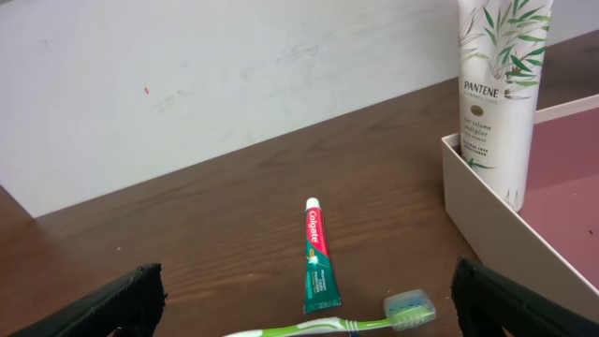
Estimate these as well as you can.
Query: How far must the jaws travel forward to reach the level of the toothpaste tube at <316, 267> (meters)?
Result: Roughly 0.153 m
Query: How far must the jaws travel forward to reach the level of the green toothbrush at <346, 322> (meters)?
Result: Roughly 0.096 m
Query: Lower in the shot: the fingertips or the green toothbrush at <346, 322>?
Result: The green toothbrush at <346, 322>
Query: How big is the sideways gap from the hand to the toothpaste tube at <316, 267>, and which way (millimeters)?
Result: 15 mm to the right
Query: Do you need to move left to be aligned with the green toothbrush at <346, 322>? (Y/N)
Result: N
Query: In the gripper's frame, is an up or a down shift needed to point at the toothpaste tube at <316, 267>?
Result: Down
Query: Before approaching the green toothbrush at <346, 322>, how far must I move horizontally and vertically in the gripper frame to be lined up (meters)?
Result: 0.037 m to the right; 0.149 m down
